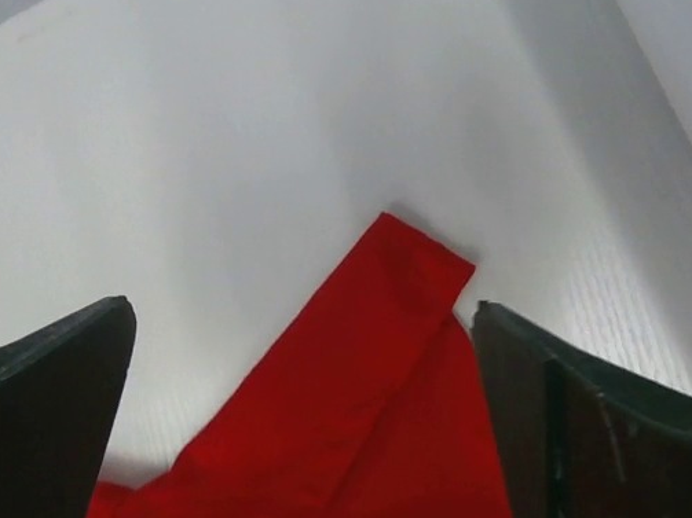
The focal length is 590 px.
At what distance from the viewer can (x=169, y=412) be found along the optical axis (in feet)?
0.893

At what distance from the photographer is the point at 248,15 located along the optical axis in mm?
256

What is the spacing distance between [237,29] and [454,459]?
0.672ft

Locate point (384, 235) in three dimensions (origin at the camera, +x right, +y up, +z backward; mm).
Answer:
(16, 10, -242)

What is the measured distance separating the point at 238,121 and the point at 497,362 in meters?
0.171

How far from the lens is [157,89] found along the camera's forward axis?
10.58 inches

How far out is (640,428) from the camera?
0.240ft

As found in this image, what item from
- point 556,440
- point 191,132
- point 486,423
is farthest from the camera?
point 191,132

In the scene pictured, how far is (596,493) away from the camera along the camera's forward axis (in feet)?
0.280

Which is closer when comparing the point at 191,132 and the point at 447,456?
the point at 447,456

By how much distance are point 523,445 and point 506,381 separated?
0.015 metres

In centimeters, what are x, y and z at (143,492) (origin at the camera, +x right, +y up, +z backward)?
(-9.5, -11.0, -27.6)

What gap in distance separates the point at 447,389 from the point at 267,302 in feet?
0.276

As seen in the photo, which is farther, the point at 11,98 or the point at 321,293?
the point at 11,98

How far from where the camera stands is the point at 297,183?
0.828ft

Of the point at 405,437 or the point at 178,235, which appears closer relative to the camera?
the point at 405,437

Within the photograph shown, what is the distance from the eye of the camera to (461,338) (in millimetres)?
236

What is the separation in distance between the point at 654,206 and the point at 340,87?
5.12 inches

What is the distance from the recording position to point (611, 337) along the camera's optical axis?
0.224m

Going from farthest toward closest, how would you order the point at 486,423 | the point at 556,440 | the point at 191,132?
the point at 191,132, the point at 486,423, the point at 556,440

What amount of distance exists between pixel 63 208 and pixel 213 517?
0.163 meters

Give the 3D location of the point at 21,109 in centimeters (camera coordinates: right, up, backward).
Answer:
(-16.5, 7.6, -28.9)

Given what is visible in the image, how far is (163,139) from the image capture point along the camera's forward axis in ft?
0.881
